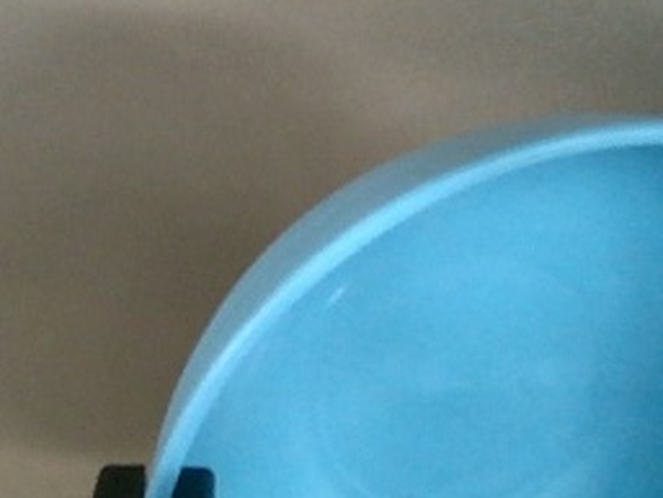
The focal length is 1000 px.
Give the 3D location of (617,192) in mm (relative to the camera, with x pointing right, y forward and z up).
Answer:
(50, 183, 10)

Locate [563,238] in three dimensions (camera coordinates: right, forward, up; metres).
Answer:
(0.042, 0.190, 0.002)

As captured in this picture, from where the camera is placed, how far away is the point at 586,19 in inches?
11.03

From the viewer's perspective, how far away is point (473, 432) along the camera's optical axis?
0.682 feet

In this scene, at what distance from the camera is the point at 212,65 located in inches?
10.63

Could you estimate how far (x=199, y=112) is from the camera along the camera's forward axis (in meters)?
0.275

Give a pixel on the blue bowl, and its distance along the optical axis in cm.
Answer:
(625, 383), 20.6 cm

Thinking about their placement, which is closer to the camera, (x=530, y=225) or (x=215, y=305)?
(x=530, y=225)

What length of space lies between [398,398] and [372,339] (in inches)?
0.60

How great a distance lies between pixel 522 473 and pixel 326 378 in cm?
4.8

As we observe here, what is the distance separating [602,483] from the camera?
212 millimetres

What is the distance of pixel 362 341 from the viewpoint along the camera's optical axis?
7.64 inches

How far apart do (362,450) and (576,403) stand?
0.143 feet

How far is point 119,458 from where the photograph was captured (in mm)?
313

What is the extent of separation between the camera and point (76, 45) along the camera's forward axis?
262 mm

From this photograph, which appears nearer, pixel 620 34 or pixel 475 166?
pixel 475 166

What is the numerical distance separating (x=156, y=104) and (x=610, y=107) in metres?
0.128

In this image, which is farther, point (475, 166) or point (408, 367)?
point (408, 367)
